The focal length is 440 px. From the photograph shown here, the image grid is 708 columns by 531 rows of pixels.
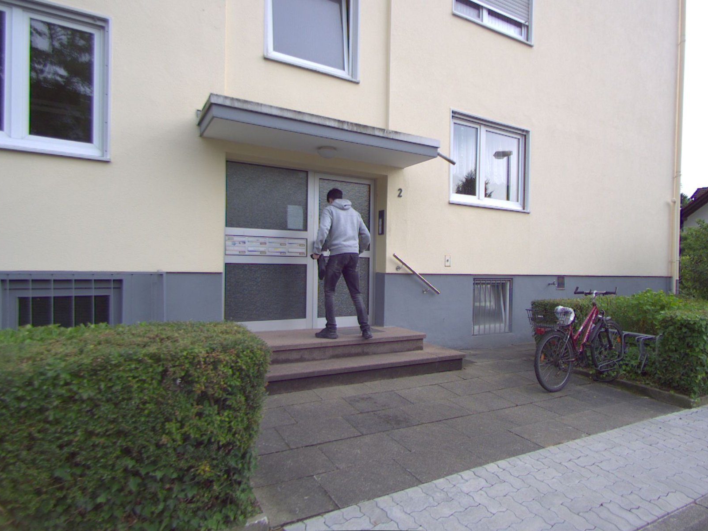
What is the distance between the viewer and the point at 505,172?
309 inches

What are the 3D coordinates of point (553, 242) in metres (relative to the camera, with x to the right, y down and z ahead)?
(3.65, -0.40, 7.81)

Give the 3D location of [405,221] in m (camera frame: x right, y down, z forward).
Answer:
(0.75, -0.60, 6.25)

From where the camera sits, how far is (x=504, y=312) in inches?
291

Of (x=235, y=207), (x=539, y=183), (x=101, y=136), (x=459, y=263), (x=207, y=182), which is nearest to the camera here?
(x=101, y=136)

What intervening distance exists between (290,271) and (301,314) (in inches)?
22.0

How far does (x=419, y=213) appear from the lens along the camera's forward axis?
6.36 metres

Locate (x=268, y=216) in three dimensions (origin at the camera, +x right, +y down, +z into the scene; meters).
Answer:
(-1.07, -0.59, 5.54)

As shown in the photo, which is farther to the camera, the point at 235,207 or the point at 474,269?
the point at 474,269

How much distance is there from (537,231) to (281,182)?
4.66 metres

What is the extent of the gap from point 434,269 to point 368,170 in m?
1.75

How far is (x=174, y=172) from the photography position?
4.78m

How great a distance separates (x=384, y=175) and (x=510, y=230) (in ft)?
8.60

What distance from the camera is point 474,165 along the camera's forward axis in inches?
276

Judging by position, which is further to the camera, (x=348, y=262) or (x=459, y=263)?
(x=459, y=263)

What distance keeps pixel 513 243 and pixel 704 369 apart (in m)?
3.32

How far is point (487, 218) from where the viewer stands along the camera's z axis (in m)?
7.04

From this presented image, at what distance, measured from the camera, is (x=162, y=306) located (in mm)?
4437

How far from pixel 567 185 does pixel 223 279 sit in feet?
21.0

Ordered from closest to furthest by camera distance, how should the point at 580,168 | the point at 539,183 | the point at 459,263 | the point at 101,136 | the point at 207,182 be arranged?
the point at 101,136 → the point at 207,182 → the point at 459,263 → the point at 539,183 → the point at 580,168

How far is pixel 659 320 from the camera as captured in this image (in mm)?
4721

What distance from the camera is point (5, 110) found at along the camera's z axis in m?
4.20

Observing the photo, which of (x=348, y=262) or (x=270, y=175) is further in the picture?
(x=270, y=175)
